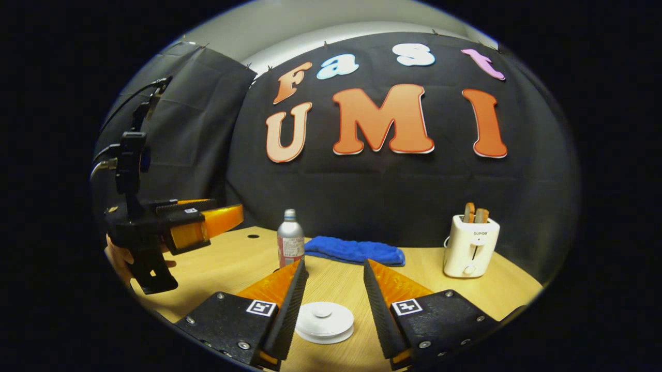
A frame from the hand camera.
Find a blue towel. Give the pixel, then the depth in millimeters.
Answer:
354,250, 496 mm
Distance of the pale wood-grain counter located at 445,287 from the lens (millimeters)?
Answer:
245
Find the depth of the spot at pixel 354,211. (in millimeters)
Answer:
603
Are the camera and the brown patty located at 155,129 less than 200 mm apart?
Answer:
Not found.
